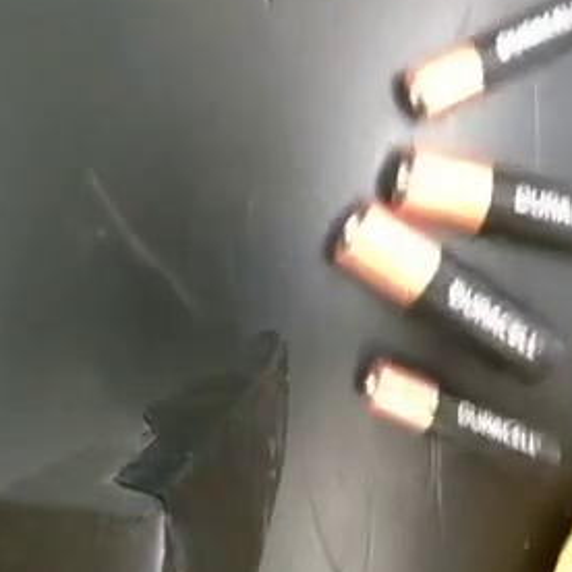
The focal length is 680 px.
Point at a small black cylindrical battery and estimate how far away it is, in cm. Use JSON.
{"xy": [479, 197], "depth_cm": 13.4}
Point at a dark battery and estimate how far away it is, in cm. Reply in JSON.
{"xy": [539, 34], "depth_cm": 13.6}
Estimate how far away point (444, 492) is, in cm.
15.4
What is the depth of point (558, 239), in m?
0.144
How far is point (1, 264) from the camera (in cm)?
13.3
